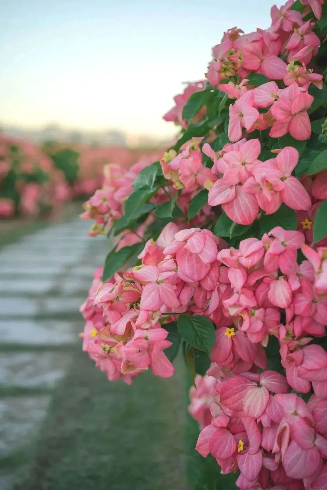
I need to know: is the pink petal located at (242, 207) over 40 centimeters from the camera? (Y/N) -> Y.
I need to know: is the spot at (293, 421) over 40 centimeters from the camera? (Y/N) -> Y.
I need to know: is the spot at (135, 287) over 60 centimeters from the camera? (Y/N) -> Y.
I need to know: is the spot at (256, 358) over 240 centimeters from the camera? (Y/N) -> N.
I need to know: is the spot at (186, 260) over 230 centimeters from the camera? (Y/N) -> N.
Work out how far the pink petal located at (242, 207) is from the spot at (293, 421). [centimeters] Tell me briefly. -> Just about 26.8 centimeters.
